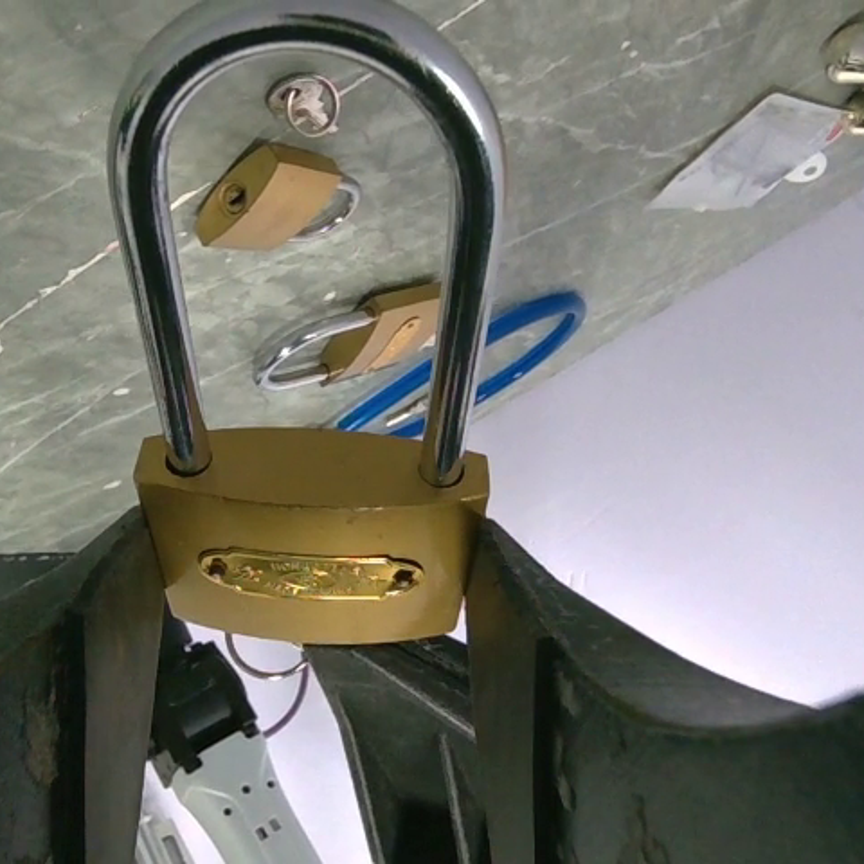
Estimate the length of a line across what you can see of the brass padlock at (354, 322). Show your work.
Physical size ≈ 4.5 cm
Endpoints: (141, 322), (485, 322)
Apparent size = 485 − 141 = 344 px
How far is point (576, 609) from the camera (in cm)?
9.6
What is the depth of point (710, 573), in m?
0.78
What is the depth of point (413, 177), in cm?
27.8
